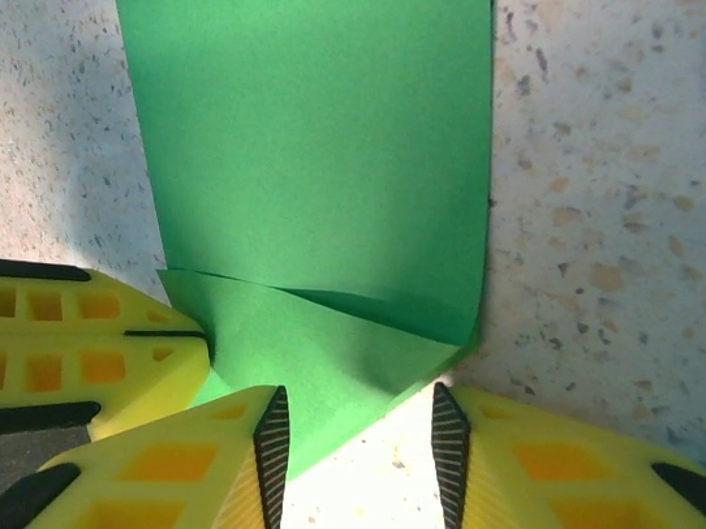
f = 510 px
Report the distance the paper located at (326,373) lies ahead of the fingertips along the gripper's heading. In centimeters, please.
1.8
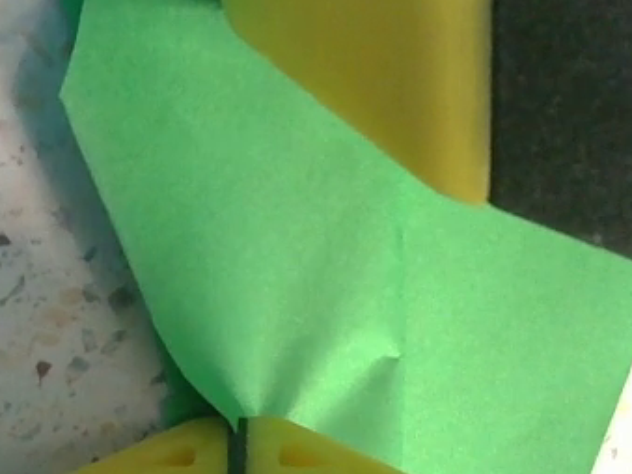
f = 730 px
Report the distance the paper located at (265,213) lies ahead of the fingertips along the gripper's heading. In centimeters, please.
1.3
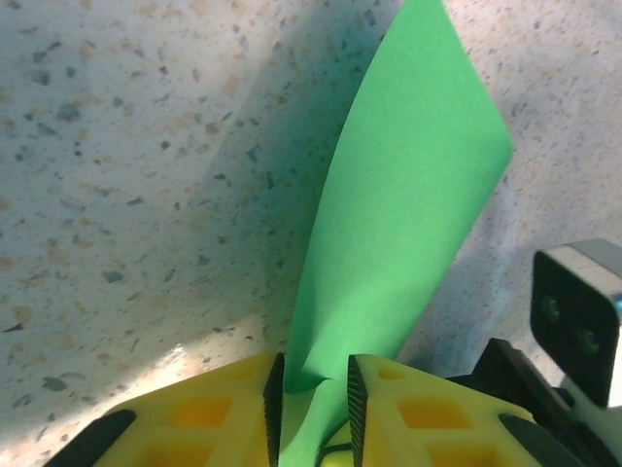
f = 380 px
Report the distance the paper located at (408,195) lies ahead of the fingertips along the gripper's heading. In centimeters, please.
4.5
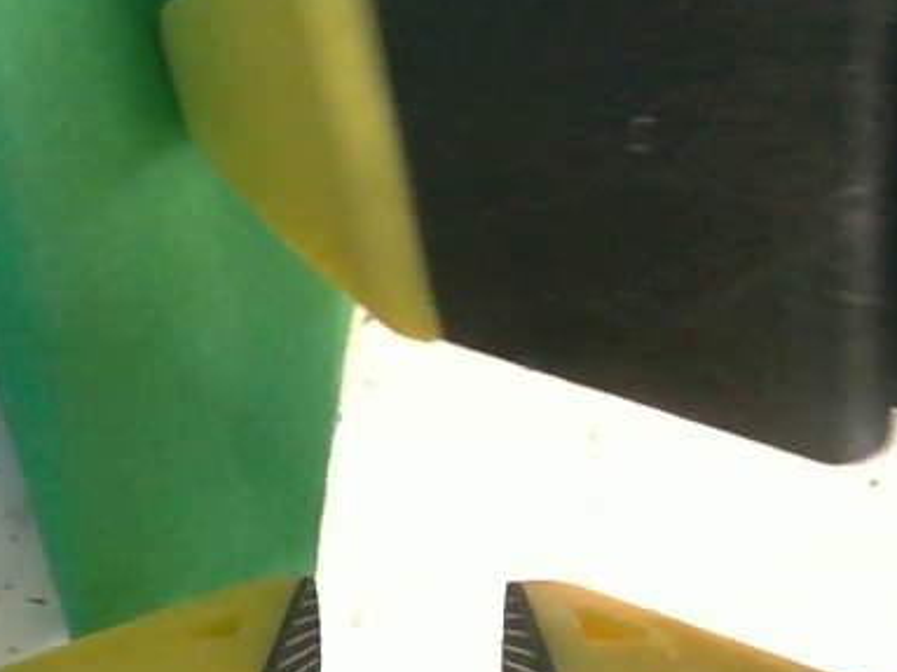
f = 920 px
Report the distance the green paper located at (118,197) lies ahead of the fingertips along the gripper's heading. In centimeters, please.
2.0
